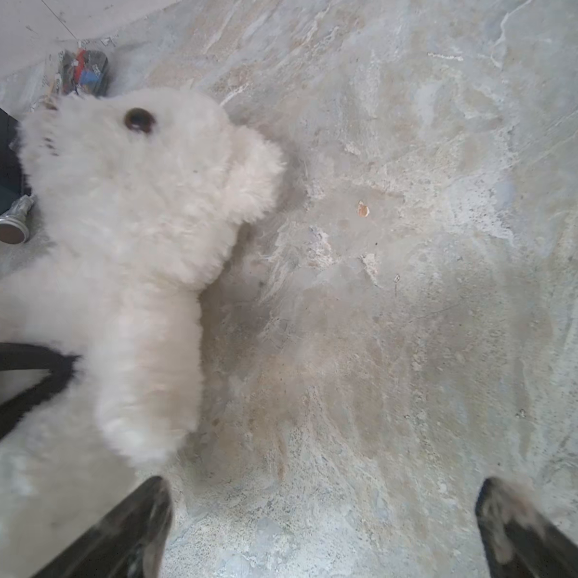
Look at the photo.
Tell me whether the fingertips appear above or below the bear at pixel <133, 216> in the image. below
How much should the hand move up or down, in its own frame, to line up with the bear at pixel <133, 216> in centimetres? 5.1 cm up
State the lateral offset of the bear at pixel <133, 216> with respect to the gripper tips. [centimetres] 9.9 cm left
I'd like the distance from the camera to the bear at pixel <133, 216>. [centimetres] 17.9 cm
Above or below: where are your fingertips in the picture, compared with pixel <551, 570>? above
